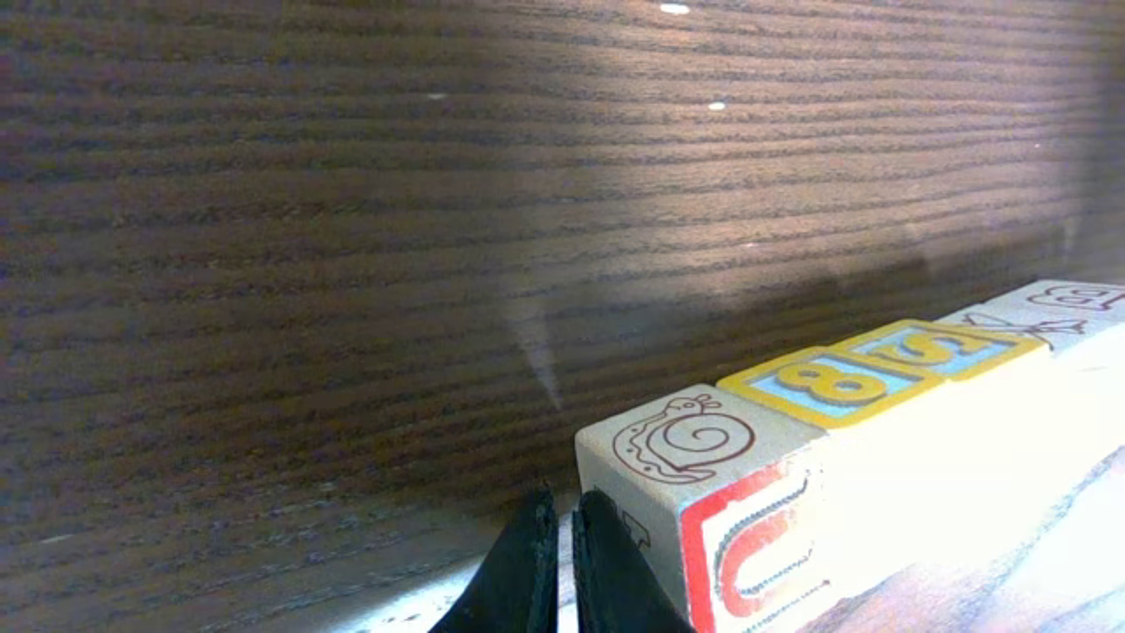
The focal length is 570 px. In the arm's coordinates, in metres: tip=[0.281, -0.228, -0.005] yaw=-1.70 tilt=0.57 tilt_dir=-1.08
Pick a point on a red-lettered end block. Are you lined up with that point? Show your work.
Red-lettered end block: at (705, 502)
Going straight down, the gripper lands at: (550, 509)
Error right in the picture ≈ 0.009 m
Error up in the picture ≈ 0.012 m
Picture right, in the arm's axes = (cos(yaw), sin(yaw)) = (cos(-1.70), sin(-1.70)) = (-0.129, -0.992)
Picture up, in the arm's axes = (-sin(yaw), cos(yaw)) = (0.992, -0.129)
Move = error right · picture right + error up · picture up = 0.009 · (-0.129, -0.992) + 0.012 · (0.992, -0.129) = (0.011, -0.010) m
Goal = tip + move = (0.281, -0.228) + (0.011, -0.010) = (0.292, -0.238) m
Distance to move = √(0.011² + (-0.010)²) = 0.015 m
Lined up (within 0.02 m)? 0.015 < 0.02, so yes
